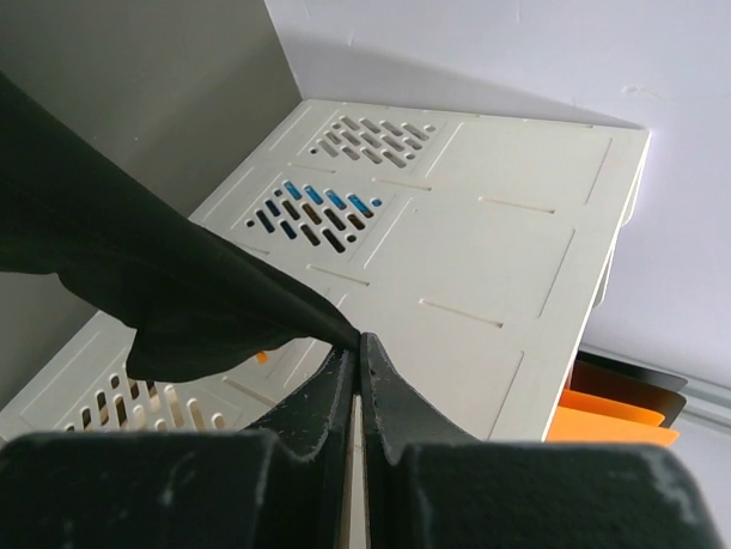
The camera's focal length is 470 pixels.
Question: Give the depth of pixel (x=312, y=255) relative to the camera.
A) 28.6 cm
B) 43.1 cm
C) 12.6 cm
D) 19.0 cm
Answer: A

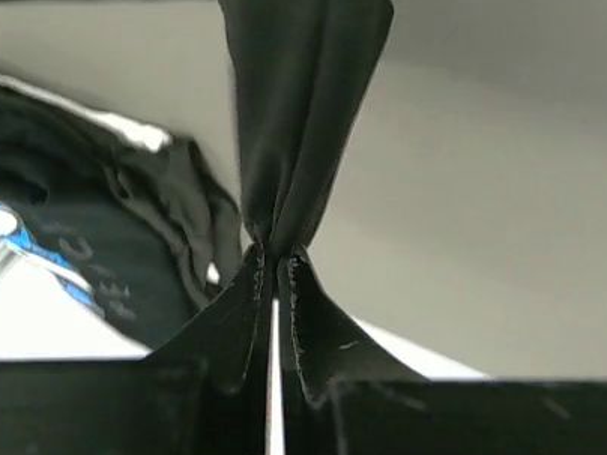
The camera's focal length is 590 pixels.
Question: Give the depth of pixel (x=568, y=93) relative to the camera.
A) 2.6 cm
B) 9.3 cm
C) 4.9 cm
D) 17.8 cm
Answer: D

